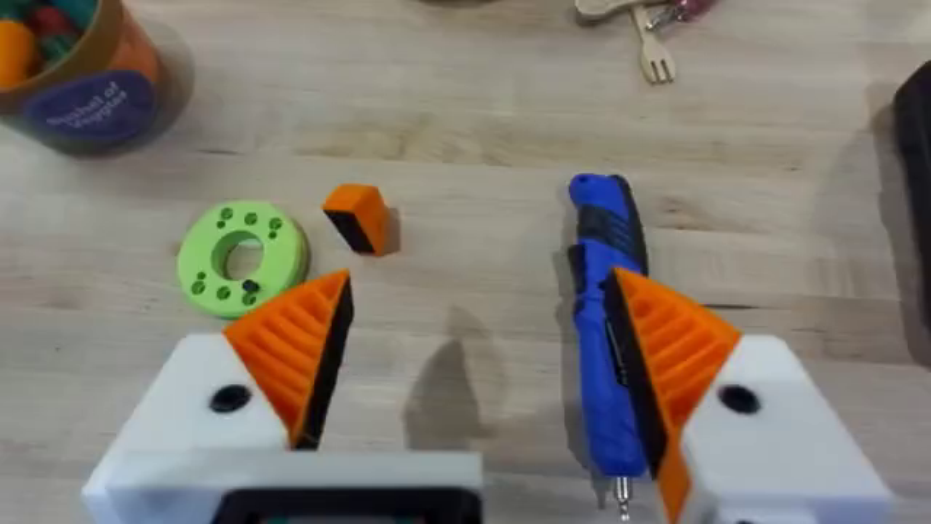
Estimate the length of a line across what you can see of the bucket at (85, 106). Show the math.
True size ≈ 10.6 cm
Edges: (41, 140), (147, 40)
Size in pixels = √((147 - 41)² + (140 - 40)²) = 146 px
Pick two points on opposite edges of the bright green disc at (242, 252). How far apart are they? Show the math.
True size ≈ 8.9 cm
Edges: (182, 289), (293, 222)
Size in pixels = √((293 - 182)² + (289 - 222)²) = 130 px
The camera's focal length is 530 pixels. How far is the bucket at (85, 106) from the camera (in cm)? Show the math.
Depth = focal length × true size / size in pixels = 530 × 10.6 / 146 = 38.5 cm
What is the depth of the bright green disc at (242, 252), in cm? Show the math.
Depth = focal length × true size / size in pixels = 530 × 8.9 / 130 = 36.3 cm
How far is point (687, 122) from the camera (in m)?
0.43
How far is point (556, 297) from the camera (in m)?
0.39
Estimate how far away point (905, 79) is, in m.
0.44
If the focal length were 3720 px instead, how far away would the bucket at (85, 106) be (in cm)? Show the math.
Depth = focal length × true size / size in pixels = 3720 × 10.6 / 146 = 270.1 cm
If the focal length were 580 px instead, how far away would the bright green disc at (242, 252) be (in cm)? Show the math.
Depth = focal length × true size / size in pixels = 580 × 8.9 / 130 = 39.7 cm
